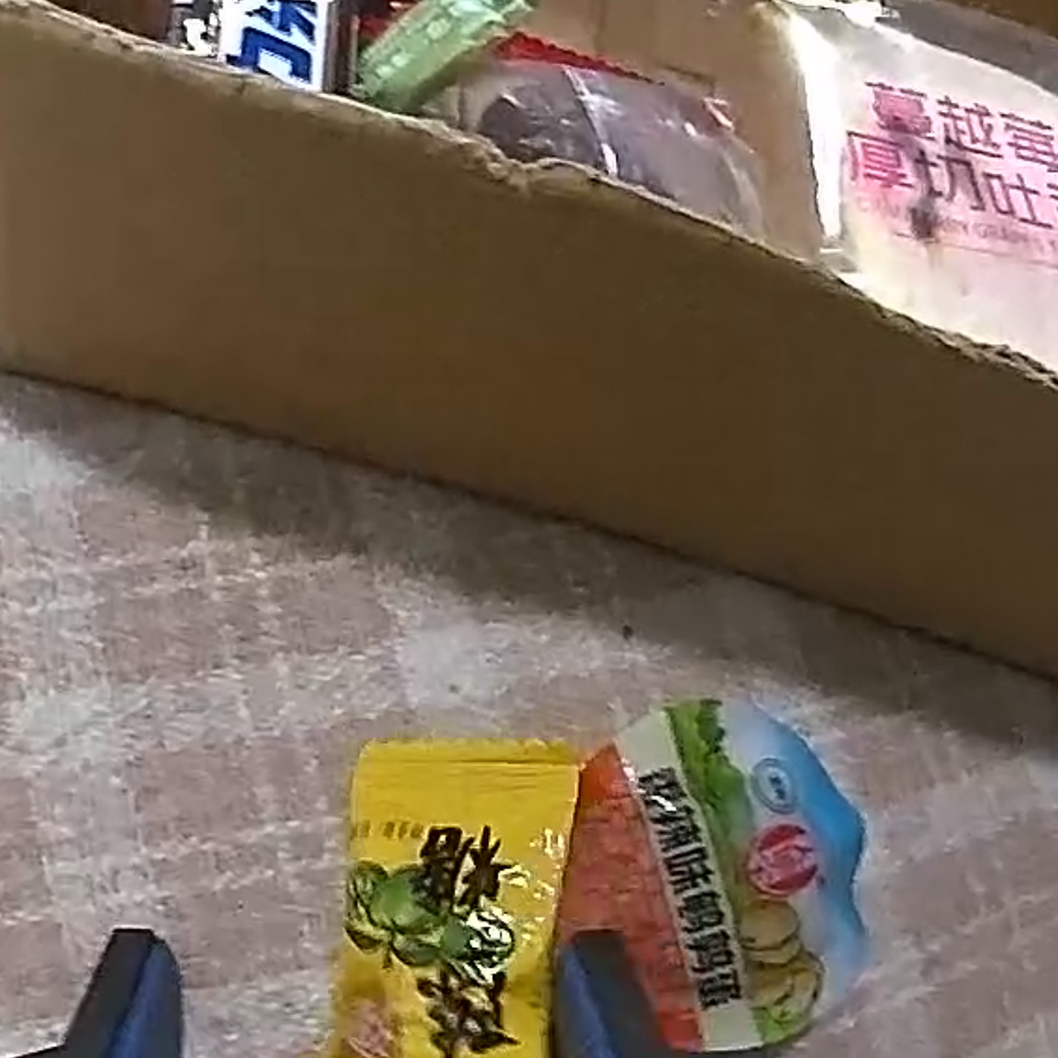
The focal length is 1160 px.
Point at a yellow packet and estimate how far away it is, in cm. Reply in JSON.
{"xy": [455, 836], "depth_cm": 12.8}
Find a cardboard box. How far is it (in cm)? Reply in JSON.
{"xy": [163, 227], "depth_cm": 11.7}
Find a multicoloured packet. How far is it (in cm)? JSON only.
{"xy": [716, 843], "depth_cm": 12.6}
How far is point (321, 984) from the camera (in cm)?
13.0
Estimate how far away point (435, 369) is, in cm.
13.2
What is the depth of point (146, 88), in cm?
9.8
